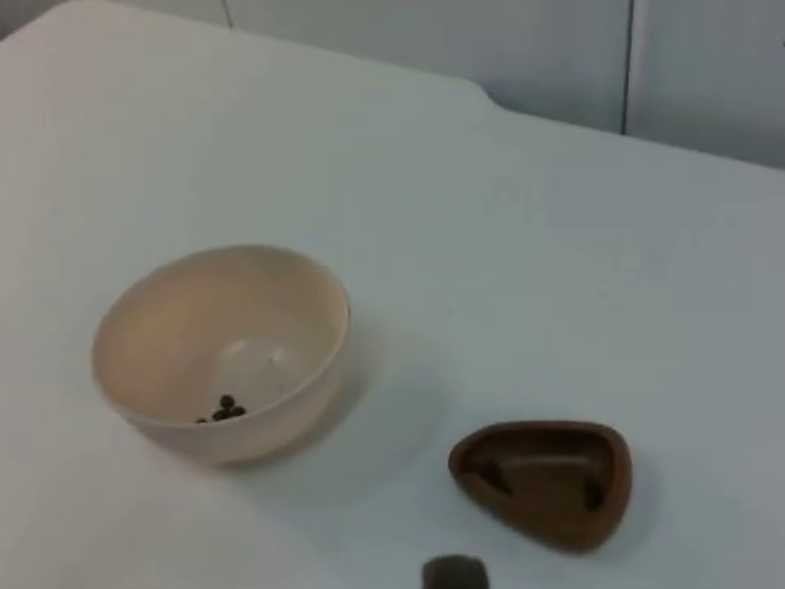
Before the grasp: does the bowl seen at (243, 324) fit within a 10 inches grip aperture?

yes

